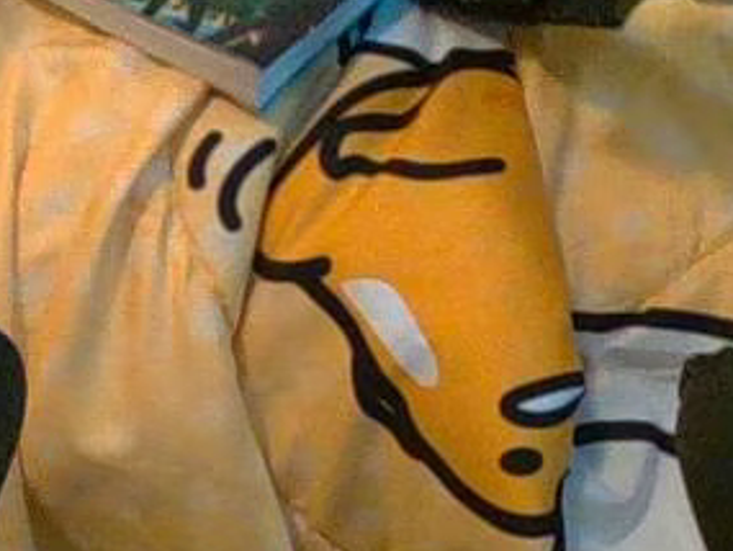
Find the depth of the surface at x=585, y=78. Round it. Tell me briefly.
About 34 cm.
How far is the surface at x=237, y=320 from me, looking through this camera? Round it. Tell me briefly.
Maybe 30 cm.
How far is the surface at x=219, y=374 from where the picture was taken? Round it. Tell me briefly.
30 cm from the camera.
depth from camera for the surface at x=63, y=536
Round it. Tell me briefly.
It's about 33 cm away.
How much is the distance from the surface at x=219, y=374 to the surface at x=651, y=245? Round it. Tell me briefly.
It comes to 13 cm.
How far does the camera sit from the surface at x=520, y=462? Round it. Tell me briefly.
About 27 cm.
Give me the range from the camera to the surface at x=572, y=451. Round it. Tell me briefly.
31 cm or so.
